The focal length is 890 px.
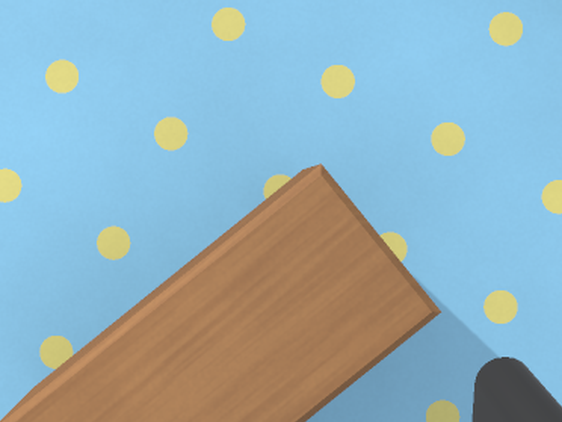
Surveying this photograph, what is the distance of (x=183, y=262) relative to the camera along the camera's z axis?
17.7 cm

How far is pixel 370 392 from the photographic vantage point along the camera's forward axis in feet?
0.589

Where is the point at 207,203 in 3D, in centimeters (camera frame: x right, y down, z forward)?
(-1.5, -0.2, 17.7)

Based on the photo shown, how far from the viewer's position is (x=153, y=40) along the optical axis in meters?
0.175

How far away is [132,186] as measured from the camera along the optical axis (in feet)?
0.576

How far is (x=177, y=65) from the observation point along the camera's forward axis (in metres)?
0.176

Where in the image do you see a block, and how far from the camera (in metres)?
[213, 368], 0.141 metres

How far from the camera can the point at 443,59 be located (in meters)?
0.179

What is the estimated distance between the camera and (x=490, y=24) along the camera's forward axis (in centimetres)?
18.0

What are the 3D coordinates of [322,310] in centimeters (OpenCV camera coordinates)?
(0.6, 1.6, 14.2)

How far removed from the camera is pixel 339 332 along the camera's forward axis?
14.2 cm

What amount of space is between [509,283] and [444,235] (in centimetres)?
1.6
